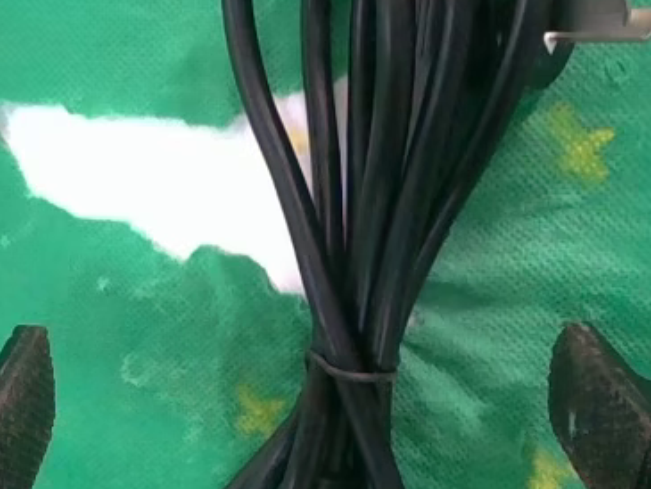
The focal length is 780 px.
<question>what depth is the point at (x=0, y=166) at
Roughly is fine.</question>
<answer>I'd say 19 centimeters.</answer>
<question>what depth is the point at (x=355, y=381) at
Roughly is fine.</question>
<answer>I'd say 13 centimeters.</answer>
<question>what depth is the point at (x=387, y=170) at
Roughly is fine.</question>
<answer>I'd say 13 centimeters.</answer>
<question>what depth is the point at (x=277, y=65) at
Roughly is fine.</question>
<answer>I'd say 16 centimeters.</answer>
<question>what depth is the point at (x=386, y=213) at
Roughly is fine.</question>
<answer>I'd say 13 centimeters.</answer>
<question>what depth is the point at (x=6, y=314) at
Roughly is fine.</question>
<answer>I'd say 20 centimeters.</answer>
